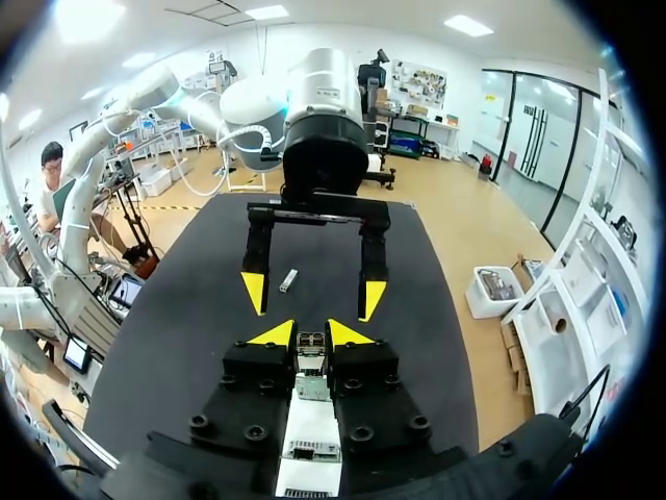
**What's the camera's distance to the surface at (437, 120)? No need to be exact.**
I'd estimate 3.0 m.

**What's the camera's distance to the surface at (482, 227)? No need to be exact.**
I'd estimate 1.8 m.

**What's the camera's distance to the surface at (474, 401)? No need to be exact.**
I'd estimate 0.2 m.

**What's the camera's distance to the surface at (220, 161)? No need to be exact.**
I'd estimate 3.1 m.

**What's the camera's distance to the surface at (396, 317)? No need to be exact.**
I'd estimate 0.4 m.

**What's the camera's distance to the surface at (425, 141)? No need to be exact.**
I'd estimate 3.0 m.

**Give me the range from the camera to the surface at (466, 346). No need to be exact.**
About 1.0 m from the camera.

